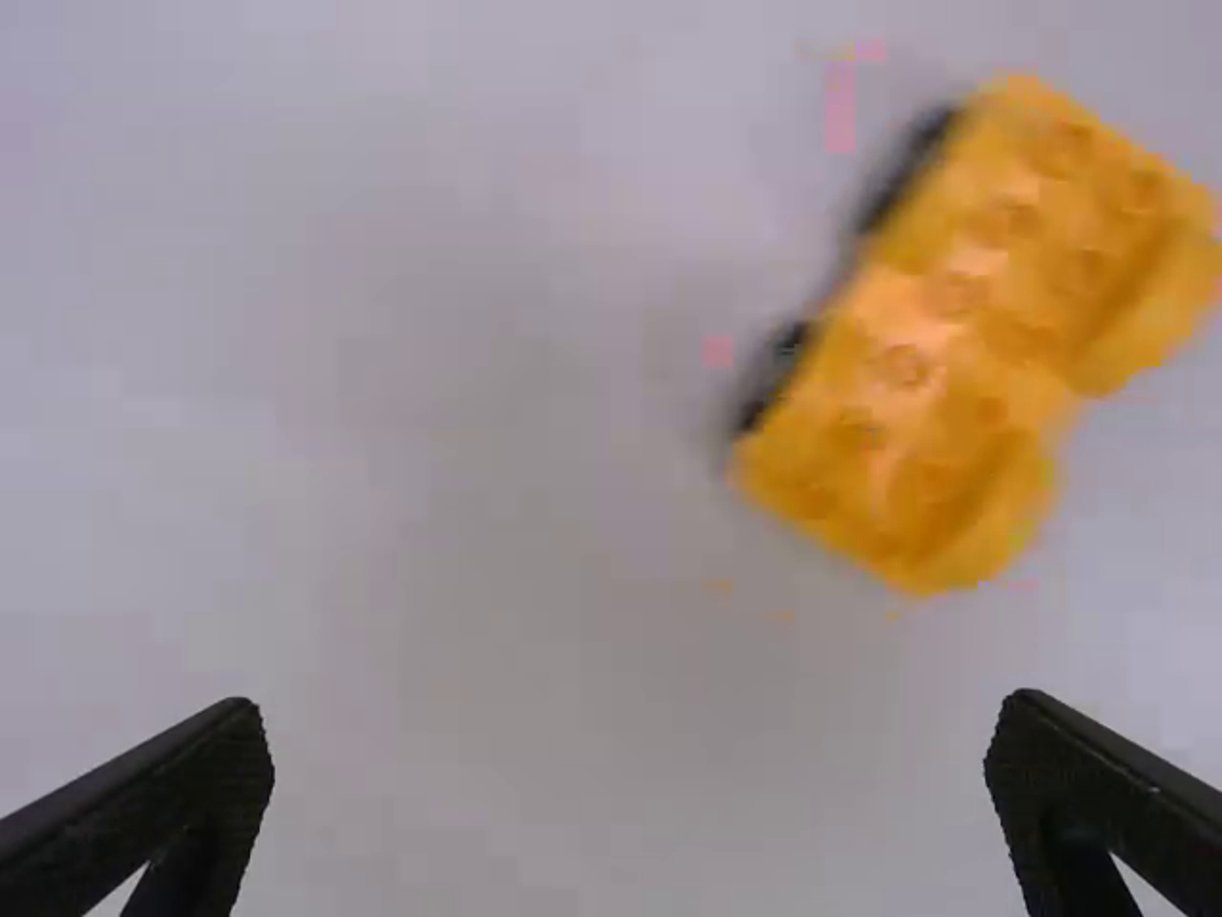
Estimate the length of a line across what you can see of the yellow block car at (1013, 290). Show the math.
Actual size ≈ 9.6 cm
Opposite edges: (841, 555), (1115, 134)
Apparent size = √((1115 − 841)² + (555 − 134)²) = 502 px
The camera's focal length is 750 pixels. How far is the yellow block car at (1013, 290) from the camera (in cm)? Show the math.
Distance = focal length × actual size ÷ apparent size = 750 × 9.6 ÷ 502 = 14.3 cm
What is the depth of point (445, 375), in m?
0.178
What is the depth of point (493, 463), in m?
0.181
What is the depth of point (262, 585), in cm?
19.2
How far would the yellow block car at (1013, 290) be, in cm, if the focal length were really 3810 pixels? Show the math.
Distance = focal length × actual size ÷ apparent size = 3810 × 9.6 ÷ 502 = 72.9 cm
